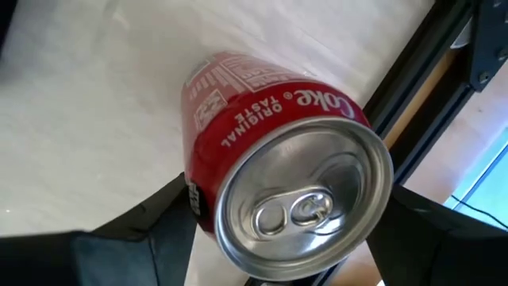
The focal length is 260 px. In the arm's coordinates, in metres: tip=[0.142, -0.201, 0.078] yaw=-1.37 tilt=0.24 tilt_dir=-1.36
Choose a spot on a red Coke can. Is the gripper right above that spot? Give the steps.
Red Coke can: pixel (282, 151)
Where the gripper would land: (278, 186)
Error right in the image ≈ -0.010 m
Error up in the image ≈ 0.028 m
Image right, in the arm's axes = (cos(yaw), sin(yaw)) = (cos(-1.37), sin(-1.37)) = (0.199, -0.980)
Image up, in the arm's axes = (-sin(yaw), cos(yaw)) = (0.980, 0.199)
Move = error right × image right + error up × image up = -0.010 × (0.199, -0.980) + 0.028 × (0.980, 0.199) = (0.025, 0.015) m
Target = tip + move = (0.142, -0.201) + (0.025, 0.015) = (0.167, -0.186) m
Length of the move = √(0.025² + 0.015²) = 0.029 m
Lined up (within 0.02 m)? 0.029 ≥ 0.02, so no
